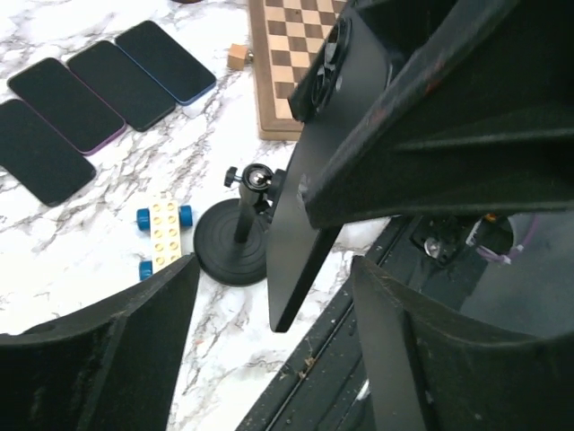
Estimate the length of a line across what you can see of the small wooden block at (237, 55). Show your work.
True span ≈ 3.4 cm
Opposite edges: (236, 69), (239, 45)
Apparent span = sqrt((239 - 236)^2 + (69 - 45)^2) = 24 px
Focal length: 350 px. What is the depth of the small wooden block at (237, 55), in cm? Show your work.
Depth = focal length * true span / apparent span = 350 * 3.4 / 24 = 49.6 cm
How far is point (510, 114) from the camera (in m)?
0.090
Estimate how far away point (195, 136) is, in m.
0.483
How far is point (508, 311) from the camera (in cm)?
48.6
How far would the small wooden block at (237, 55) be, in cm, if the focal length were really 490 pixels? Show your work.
Depth = focal length * true span / apparent span = 490 * 3.4 / 24 = 69.4 cm
